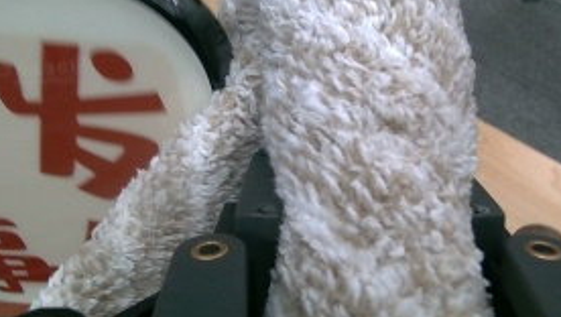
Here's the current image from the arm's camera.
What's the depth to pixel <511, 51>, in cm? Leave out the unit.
125
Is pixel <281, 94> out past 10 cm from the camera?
no
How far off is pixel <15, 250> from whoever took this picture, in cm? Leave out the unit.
15
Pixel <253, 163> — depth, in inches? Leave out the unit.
4
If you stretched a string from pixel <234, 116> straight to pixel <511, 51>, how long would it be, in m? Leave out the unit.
1.38
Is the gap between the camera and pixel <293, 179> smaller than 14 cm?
yes
